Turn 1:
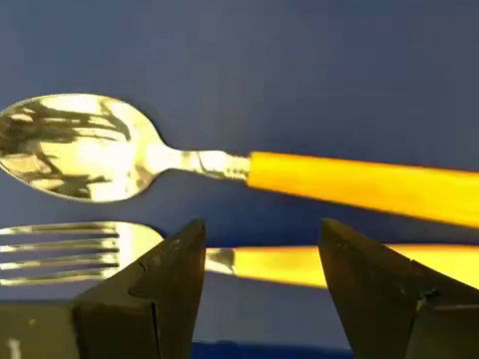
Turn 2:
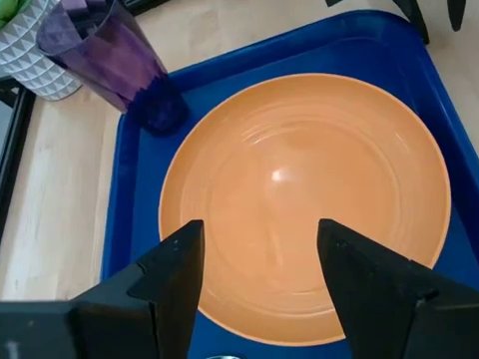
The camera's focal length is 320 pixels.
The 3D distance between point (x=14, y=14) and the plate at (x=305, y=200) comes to 17 inches.
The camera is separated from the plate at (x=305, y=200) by 12 inches.
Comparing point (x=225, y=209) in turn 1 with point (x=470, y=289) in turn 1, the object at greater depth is point (x=225, y=209) in turn 1.
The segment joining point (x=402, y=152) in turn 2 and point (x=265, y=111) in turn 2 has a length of 5 inches.
